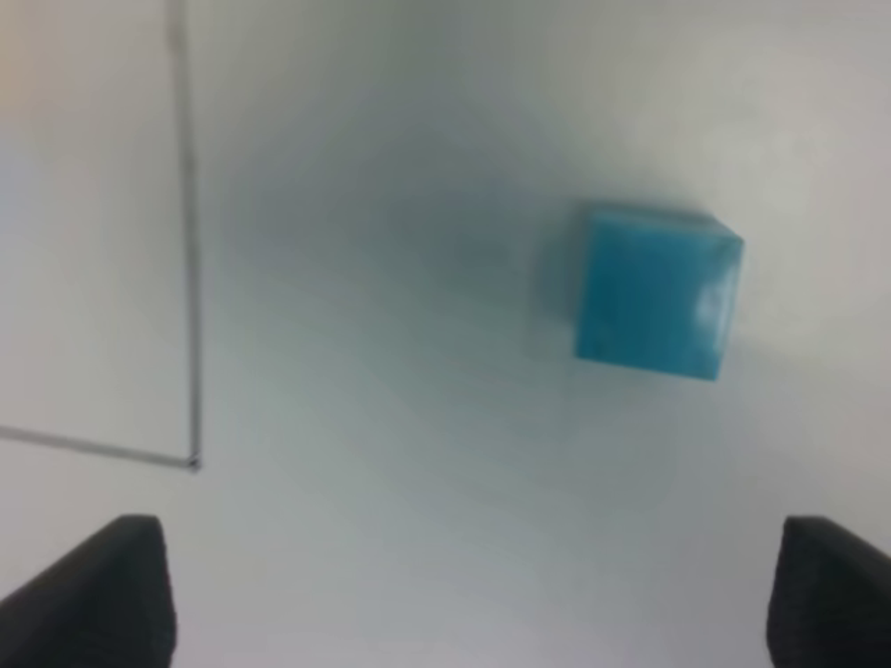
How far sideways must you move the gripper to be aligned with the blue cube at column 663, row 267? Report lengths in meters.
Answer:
Right by 0.062 metres.
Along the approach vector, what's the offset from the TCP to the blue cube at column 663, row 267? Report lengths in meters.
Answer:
0.144 metres.
